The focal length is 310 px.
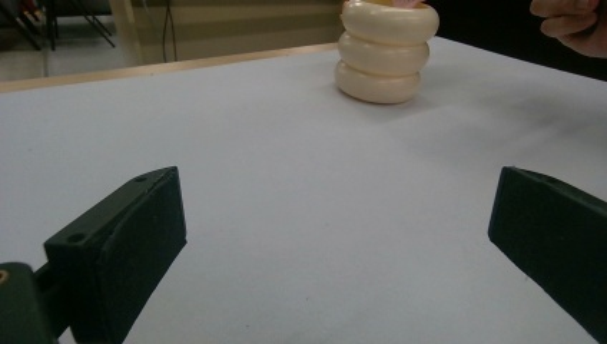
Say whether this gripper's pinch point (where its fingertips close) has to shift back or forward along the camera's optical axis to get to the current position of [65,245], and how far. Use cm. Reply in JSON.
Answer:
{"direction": "back", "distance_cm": 5.7}

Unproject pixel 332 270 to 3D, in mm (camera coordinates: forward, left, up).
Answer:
(171, -16, -54)

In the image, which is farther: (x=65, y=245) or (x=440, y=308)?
(x=440, y=308)

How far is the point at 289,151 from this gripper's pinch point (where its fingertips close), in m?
0.157

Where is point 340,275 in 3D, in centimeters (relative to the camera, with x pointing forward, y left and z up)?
(16.8, -2.0, -5.6)

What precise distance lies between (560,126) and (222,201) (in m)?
0.378

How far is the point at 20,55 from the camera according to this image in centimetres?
242.5

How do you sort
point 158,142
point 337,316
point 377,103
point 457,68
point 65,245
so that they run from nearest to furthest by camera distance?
1. point 65,245
2. point 337,316
3. point 158,142
4. point 377,103
5. point 457,68

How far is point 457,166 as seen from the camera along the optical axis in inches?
10.41

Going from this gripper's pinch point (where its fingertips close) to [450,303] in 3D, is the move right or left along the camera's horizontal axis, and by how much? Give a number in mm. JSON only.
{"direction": "right", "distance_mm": 66}

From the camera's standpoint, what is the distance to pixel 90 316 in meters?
0.058

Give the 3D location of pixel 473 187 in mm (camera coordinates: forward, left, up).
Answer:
(244, -133, -12)

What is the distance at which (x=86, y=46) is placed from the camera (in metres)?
2.673

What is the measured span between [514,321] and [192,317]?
0.158m

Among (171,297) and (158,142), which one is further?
(158,142)

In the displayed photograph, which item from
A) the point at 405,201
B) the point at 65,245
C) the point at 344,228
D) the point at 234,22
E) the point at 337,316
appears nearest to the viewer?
the point at 65,245

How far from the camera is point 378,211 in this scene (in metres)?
0.213

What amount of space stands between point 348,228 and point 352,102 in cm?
19.7

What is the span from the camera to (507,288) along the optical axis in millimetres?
170

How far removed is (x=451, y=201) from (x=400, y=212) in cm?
4.5

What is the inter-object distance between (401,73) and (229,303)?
28.5 cm

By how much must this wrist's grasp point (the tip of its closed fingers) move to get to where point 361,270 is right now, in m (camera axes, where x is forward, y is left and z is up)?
(0.061, -0.022, -0.053)

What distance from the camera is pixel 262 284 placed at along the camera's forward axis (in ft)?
0.527

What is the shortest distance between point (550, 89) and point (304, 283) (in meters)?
0.489

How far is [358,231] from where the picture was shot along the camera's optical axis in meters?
0.196

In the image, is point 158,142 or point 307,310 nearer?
point 307,310

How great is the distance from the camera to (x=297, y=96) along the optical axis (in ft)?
1.179
